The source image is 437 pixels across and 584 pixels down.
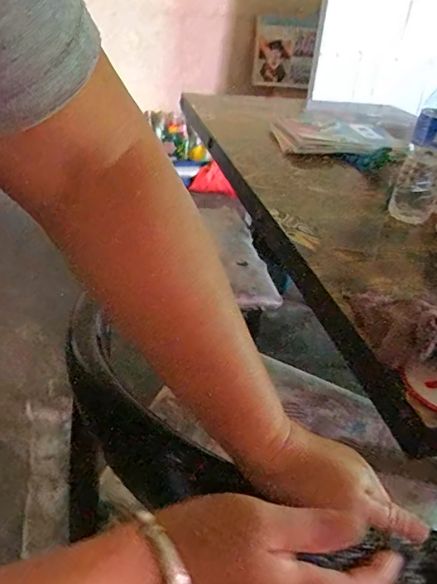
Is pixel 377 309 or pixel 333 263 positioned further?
pixel 333 263

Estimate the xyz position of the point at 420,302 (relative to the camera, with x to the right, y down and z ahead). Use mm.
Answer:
(227, 12, 519)

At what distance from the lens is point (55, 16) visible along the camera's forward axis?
0.650 feet

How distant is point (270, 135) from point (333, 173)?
27.0 cm

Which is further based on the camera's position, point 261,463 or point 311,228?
point 311,228

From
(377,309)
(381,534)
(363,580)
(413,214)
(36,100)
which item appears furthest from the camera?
(413,214)

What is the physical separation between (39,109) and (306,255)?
47.7 centimetres

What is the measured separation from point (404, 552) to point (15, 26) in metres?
0.33

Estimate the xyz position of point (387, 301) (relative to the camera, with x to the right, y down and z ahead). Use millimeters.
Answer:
(193, 11, 527)

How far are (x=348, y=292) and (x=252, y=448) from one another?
0.32 m

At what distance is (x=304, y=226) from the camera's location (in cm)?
69.7

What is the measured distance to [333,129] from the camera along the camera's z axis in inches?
45.44

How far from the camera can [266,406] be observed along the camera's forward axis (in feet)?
0.92

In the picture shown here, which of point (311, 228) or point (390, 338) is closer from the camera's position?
point (390, 338)

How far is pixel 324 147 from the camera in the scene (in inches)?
41.99

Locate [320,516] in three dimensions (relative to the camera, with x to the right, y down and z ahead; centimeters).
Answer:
(5.5, 12.0, 24.8)

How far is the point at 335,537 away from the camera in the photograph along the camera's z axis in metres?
0.24

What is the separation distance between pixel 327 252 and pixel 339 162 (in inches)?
18.00

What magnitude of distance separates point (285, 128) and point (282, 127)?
0.053 feet

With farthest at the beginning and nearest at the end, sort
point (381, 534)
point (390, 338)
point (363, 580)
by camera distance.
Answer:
point (390, 338)
point (381, 534)
point (363, 580)

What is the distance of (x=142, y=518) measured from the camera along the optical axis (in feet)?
0.82

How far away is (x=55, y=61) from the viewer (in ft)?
0.67

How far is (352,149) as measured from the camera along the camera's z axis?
99.6 centimetres
